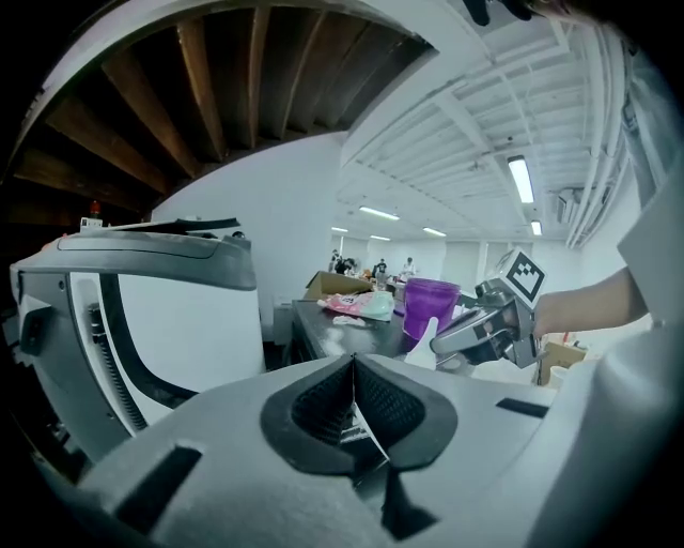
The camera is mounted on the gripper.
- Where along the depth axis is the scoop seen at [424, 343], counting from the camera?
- 21.4 centimetres.
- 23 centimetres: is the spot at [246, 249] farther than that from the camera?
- Yes.
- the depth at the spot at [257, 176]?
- 121.4 centimetres.
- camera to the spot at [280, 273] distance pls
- 148.3 centimetres.
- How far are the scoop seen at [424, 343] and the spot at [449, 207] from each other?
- 426.2 centimetres.
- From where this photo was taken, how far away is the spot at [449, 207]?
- 334.9 centimetres.
